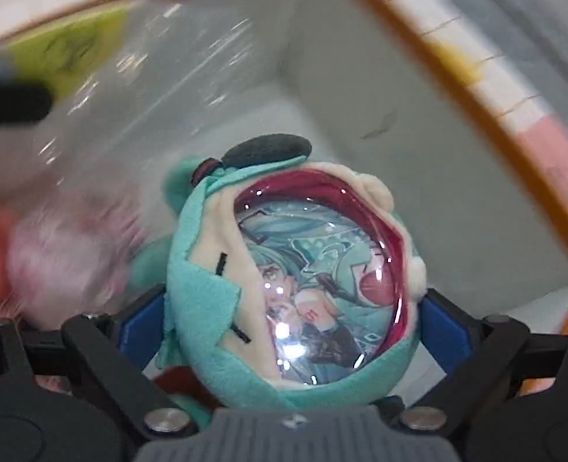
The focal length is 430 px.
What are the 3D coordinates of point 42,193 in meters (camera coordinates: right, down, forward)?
(-0.133, -0.018, 0.213)

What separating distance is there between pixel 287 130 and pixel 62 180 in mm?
138

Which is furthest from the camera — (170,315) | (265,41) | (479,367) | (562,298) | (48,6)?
(48,6)

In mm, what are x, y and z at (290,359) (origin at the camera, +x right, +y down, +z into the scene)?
(2, 33, 110)

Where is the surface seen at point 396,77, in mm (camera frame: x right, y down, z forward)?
(52, -70, 188)

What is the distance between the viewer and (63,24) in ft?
0.399

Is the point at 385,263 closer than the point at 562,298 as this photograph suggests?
Yes

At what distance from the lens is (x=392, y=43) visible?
0.179m

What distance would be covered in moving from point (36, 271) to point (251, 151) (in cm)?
10.9

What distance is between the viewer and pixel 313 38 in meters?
0.223

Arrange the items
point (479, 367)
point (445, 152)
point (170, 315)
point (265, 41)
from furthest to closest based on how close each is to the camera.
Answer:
point (265, 41)
point (445, 152)
point (170, 315)
point (479, 367)

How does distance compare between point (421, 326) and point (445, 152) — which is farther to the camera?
point (445, 152)

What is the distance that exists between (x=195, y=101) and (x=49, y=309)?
0.140 m

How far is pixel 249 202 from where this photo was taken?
0.131 metres

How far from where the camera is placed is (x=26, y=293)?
0.164 metres

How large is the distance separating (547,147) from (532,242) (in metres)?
0.190

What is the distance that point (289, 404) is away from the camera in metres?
0.102

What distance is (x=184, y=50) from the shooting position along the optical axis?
0.197 m

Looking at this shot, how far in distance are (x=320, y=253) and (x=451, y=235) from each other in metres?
0.110

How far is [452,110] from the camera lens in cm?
17.1

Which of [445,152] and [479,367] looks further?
[445,152]

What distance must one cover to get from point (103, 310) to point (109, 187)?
0.073 metres

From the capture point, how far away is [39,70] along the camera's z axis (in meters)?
0.127
